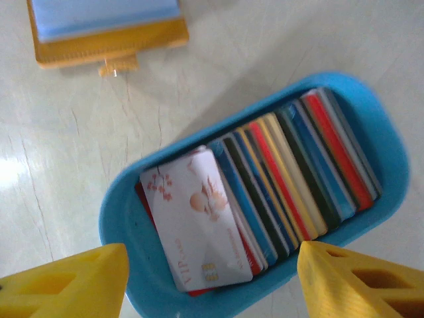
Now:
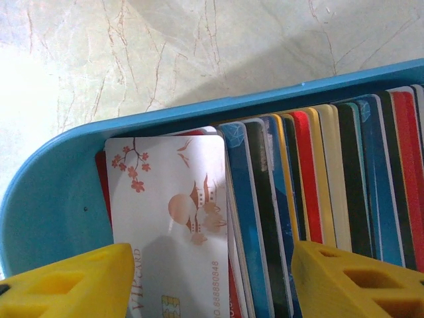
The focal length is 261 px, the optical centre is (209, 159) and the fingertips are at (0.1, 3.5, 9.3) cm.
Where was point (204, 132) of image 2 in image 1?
[199, 151]
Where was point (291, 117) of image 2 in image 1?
[248, 128]
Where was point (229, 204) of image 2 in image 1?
[226, 189]
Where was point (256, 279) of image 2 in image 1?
[257, 233]
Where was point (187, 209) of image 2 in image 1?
[202, 201]
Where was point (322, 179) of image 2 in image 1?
[279, 160]
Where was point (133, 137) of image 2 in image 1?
[157, 166]
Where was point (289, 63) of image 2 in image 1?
[241, 95]
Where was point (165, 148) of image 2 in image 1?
[178, 167]
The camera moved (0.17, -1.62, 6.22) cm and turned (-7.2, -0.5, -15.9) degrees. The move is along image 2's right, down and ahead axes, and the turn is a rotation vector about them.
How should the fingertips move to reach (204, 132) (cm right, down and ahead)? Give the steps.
In image 1: (199, 151)
Lens distortion: small
With the camera's turn undone = (199, 151) rotated by (7.2, 0.5, 15.9) degrees = (208, 116)
Shift in y = 116 - 132 = -16 px
Pixels from centre = 116 - 159 = -43 px
Depth = (focal length * move down - pixels from centre * move ahead) / shift = (261 * (-1.62) - (-43) * 6.22) / (-16) = (-422.82 - (-267.46)) / (-16) = -155.36 / (-16) = 9.7 cm
Right of the camera = (x - centre x) * depth / focal length = (204 - 209) * 9.7 / 261 = -0.2 cm
Down from the camera = (y - centre y) * depth / focal length = (132 - 159) * 9.7 / 261 = -1.0 cm
Offset = (right, down, depth) - fingertips = (-0.2, -1.0, 9.7) - (0.1, 3.5, 9.3) = (-0.3, -4.5, 0.4) cm
Between the fingers? no
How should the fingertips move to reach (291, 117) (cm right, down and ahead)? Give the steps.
In image 1: (248, 128)
Lens distortion: small
With the camera's turn undone = (248, 128) rotated by (7.2, 0.5, 15.9) degrees = (263, 107)
Shift in x = 263 - 291 = -28 px
Pixels from centre = 263 - 209 = 54 px
Depth = (focal length * move right - pixels from centre * move ahead) / shift = (261 * 0.17 - 54 * 6.22) / (-28) = (44.37 - 335.88) / (-28) = -291.51 / (-28) = 10.4 cm
Right of the camera = (x - centre x) * depth / focal length = (291 - 209) * 10.4 / 261 = 3.3 cm
Down from the camera = (y - centre y) * depth / focal length = (117 - 159) * 10.4 / 261 = -1.7 cm
Offset = (right, down, depth) - fingertips = (3.3, -1.7, 10.4) - (0.1, 3.5, 9.3) = (3.2, -5.2, 1.1) cm
Between the fingers? no
